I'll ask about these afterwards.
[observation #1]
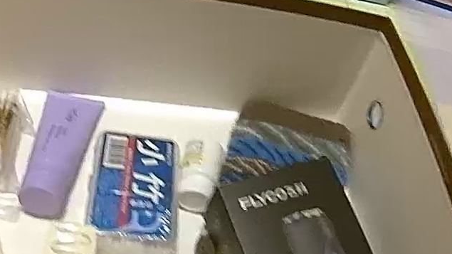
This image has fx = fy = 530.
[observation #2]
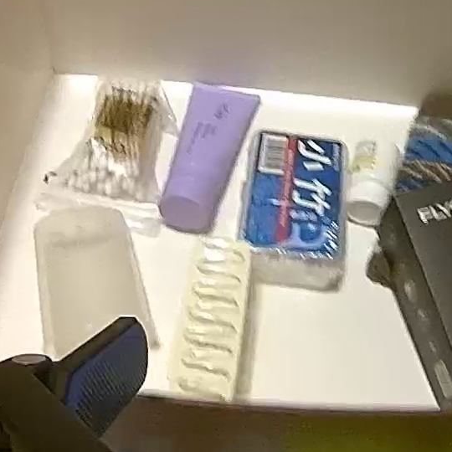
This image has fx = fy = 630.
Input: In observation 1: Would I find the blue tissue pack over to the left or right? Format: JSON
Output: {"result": "left"}
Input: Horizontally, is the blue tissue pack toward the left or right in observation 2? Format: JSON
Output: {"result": "right"}
